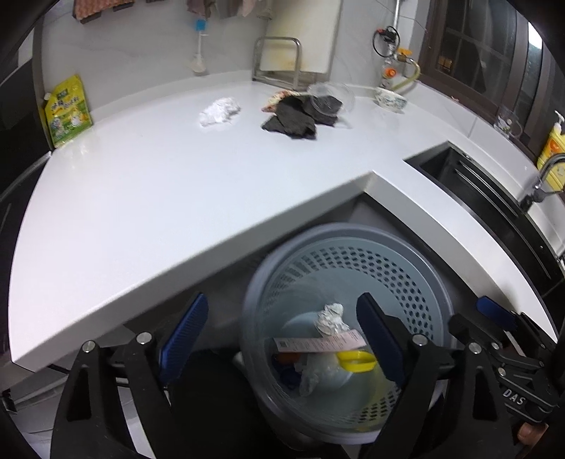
(1) Is the separation between the spot at pixel column 345, row 240 and the camera under 6 inches?
Solution: No.
(2) ok so the spot at pixel column 339, row 183 and the spot at pixel column 193, row 210, which one is further away from the camera in this shot
Solution: spot at pixel column 339, row 183
(3) the spot at pixel column 193, row 151 further than 4.6 inches from cam
Solution: Yes.
(4) For this image, determine the depth of the spot at pixel column 432, row 220. Use inches. Number only.
Solution: 8.5
